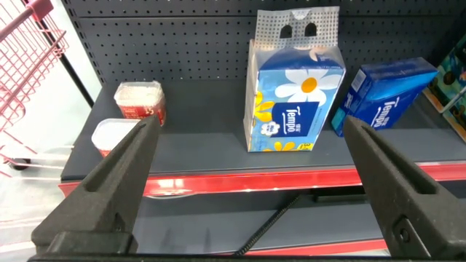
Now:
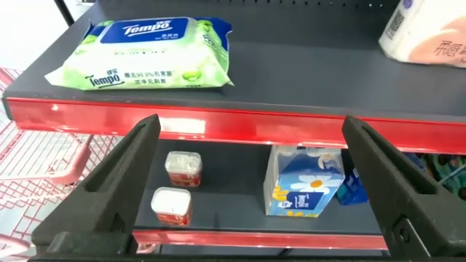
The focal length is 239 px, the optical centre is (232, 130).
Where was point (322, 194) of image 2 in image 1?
[317, 106]
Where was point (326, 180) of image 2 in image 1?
[321, 77]
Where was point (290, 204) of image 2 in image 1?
[277, 127]
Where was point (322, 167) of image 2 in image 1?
[315, 59]
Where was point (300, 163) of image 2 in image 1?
[285, 56]
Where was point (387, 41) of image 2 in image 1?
out of view
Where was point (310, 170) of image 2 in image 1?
[300, 63]
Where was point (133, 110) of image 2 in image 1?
out of view
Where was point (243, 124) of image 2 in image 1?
out of view
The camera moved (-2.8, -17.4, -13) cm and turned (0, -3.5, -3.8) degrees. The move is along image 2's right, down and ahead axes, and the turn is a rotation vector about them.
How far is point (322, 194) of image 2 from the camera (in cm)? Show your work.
Match in image 1: (317, 106)
Lens distortion: small
With the camera's turn undone = (317, 106) rotated by (0, 3.5, 3.8) degrees = (335, 112)
Disparity in y = 112 - 194 = -82 px
Pixels from centre = 112 - 130 = -18 px
Depth = (focal length * move down - pixels from centre * move ahead) / disparity = (239 * (-17.4) - (-18) * (-13)) / (-82) = (-4158.6 - 234) / (-82) = -4392.6 / (-82) = 53.6 cm
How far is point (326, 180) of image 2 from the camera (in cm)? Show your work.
Match in image 1: (321, 77)
Lens distortion: small
With the camera's turn undone = (321, 77) rotated by (0, 3.5, 3.8) degrees = (341, 82)
Disparity in y = 82 - 180 = -98 px
Pixels from centre = 82 - 130 = -48 px
Depth = (focal length * move down - pixels from centre * move ahead) / disparity = (239 * (-17.4) - (-48) * (-13)) / (-98) = (-4158.6 - 624) / (-98) = -4782.6 / (-98) = 48.8 cm
